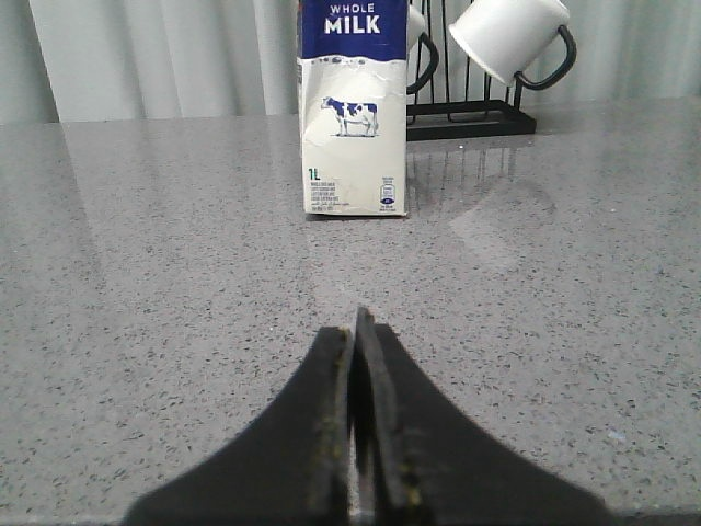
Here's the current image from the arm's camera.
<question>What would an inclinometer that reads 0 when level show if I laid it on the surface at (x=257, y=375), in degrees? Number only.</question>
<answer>0</answer>
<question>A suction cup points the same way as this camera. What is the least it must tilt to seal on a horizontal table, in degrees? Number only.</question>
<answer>63</answer>
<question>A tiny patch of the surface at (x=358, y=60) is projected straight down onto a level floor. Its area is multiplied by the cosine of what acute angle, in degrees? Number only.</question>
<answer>86</answer>
